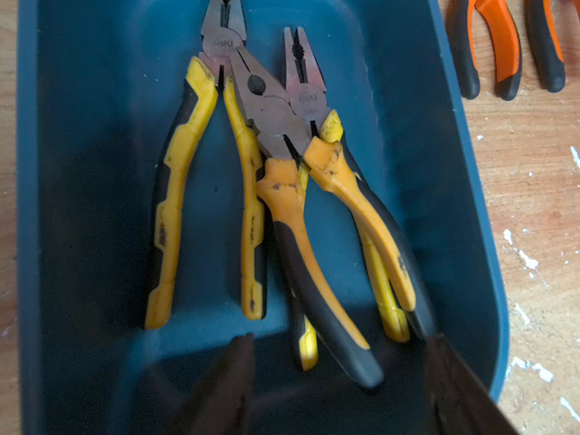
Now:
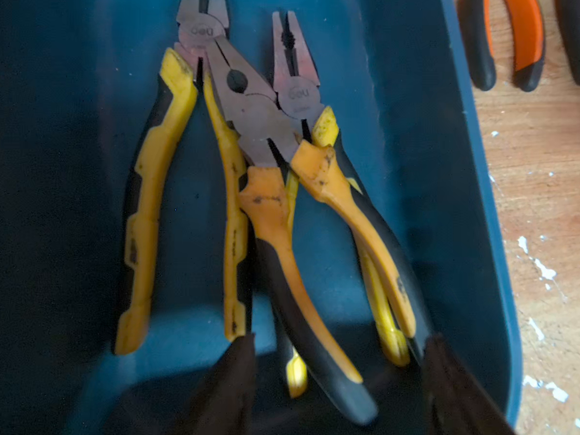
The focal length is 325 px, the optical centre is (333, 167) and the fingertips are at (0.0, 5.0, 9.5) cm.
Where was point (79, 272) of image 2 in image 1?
[113, 252]
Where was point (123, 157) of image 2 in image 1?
[151, 152]
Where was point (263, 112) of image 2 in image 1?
[279, 112]
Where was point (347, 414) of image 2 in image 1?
[356, 379]
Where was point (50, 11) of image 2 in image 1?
[94, 23]
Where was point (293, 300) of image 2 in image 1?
[309, 275]
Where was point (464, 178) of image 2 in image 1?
[455, 172]
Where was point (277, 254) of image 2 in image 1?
[293, 234]
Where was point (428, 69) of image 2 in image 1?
[421, 77]
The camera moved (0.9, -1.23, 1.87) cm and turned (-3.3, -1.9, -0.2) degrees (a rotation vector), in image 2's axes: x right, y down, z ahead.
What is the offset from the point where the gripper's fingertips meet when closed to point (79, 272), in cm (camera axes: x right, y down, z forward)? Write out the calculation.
Same point in image 1: (113, 252)
Lens distortion: small
Corrected for the turn = (113, 252) rotated by (3.3, 1.9, 0.2) degrees = (131, 230)
Parallax in x = 131 - 79 = 52 px
Pixels from centre = 131 - 333 = -202 px
Depth = (focal length * move right - pixels from centre * move ahead) / parallax = (325 * 0.9 - (-202) * 1.87) / 52 = (292.5 - (-377.74)) / 52 = 670.24 / 52 = 12.9 cm
Right of the camera: about -10.1 cm
Down from the camera: about 3.9 cm
Offset = (right, down, depth) - fingertips = (-10.1, 3.9, 12.9) - (0.0, 5.0, 9.5) = (-10.1, -1.1, 3.4) cm
Between the fingers? no
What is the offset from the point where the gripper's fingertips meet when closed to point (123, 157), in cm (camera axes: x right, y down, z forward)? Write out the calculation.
Same point in image 1: (151, 152)
Lens distortion: small
Corrected for the turn = (151, 152) rotated by (3.3, 1.9, 0.2) degrees = (164, 133)
Parallax in x = 164 - 123 = 41 px
Pixels from centre = 164 - 333 = -169 px
Depth = (focal length * move right - pixels from centre * move ahead) / parallax = (325 * 0.9 - (-169) * 1.87) / 41 = (292.5 - (-316.03)) / 41 = 608.53 / 41 = 14.8 cm
Right of the camera = (x - centre x) * depth / focal length = (123 - 333) * 14.8 / 325 = -9.6 cm
Down from the camera = (y - centre y) * depth / focal length = (157 - 167) * 14.8 / 325 = -0.5 cm
Offset = (right, down, depth) - fingertips = (-9.6, -0.5, 14.8) - (0.0, 5.0, 9.5) = (-9.6, -5.5, 5.3) cm
Between the fingers? no
